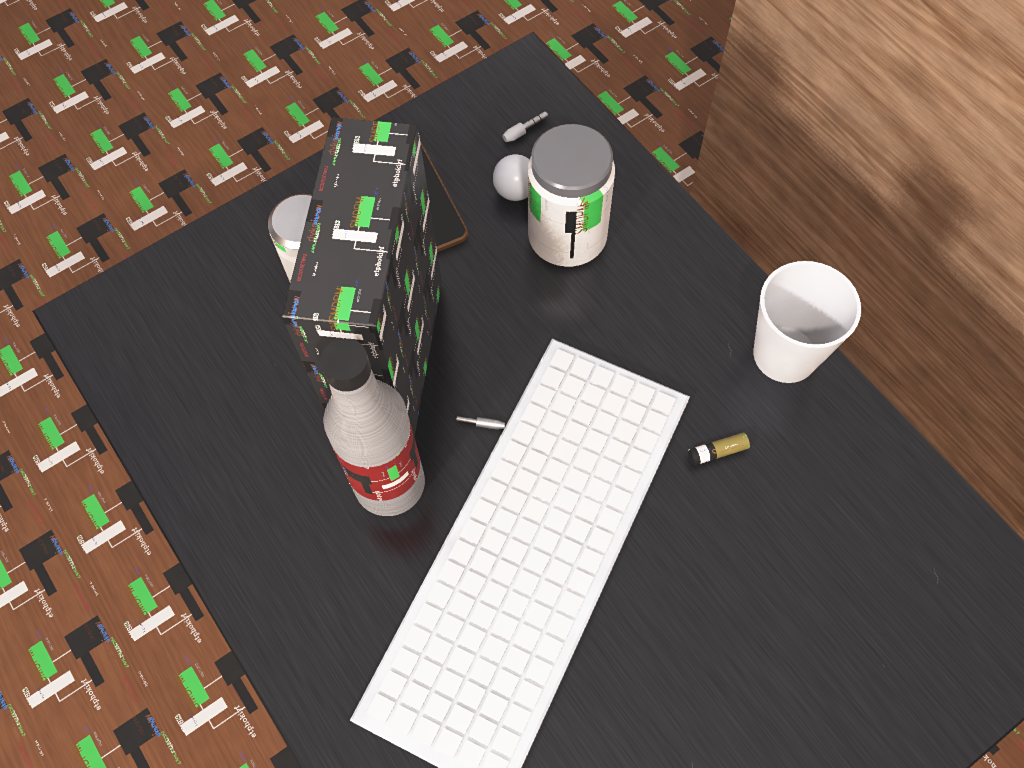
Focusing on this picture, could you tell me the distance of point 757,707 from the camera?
0.779 meters

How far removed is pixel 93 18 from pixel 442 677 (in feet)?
6.019

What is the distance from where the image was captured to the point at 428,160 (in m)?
0.992

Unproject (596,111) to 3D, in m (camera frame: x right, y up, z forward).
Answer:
(0.085, 0.273, 1.024)

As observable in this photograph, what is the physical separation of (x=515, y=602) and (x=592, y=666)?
0.077 meters

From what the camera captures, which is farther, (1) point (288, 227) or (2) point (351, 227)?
(1) point (288, 227)

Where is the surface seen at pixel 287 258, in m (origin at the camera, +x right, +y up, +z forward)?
(-0.181, 0.101, 0.826)

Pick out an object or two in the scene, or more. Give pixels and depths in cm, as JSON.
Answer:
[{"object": "keyboard", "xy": [522, 566], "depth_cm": 81.4}, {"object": "plug", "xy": [522, 128], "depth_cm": 100.3}]

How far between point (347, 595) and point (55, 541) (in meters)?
1.009

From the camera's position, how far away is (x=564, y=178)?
0.842 m

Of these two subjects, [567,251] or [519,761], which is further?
[567,251]

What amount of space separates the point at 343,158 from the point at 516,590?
0.354 metres

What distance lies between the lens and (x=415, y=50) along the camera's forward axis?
205.3 centimetres

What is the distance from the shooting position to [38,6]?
2121 mm

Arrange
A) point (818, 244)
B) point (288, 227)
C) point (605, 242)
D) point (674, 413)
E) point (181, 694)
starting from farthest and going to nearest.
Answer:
point (181, 694)
point (818, 244)
point (605, 242)
point (674, 413)
point (288, 227)

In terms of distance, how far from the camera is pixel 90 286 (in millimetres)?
948

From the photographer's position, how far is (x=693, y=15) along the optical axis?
2.080 m

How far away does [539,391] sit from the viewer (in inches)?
34.47
